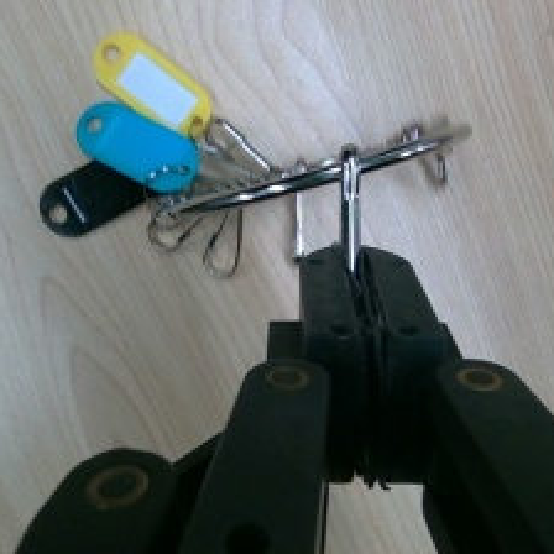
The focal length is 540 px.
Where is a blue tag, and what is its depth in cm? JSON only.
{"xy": [127, 144], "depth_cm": 18.4}
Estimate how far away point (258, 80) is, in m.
0.197
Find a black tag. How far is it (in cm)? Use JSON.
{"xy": [90, 199], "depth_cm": 19.1}
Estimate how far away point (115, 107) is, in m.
0.184
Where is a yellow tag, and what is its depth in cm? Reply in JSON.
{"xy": [154, 80], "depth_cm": 18.8}
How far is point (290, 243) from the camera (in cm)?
20.3
